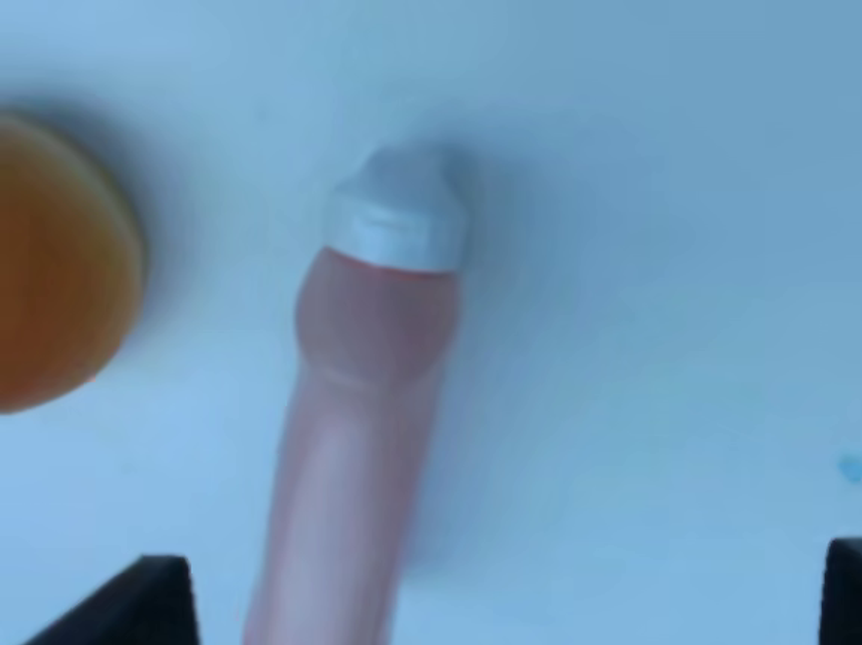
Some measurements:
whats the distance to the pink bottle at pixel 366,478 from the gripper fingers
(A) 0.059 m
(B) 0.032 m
(A)
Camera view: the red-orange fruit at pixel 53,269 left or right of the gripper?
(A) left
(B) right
(A)
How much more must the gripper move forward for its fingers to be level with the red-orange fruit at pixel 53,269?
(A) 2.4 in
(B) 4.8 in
(A)
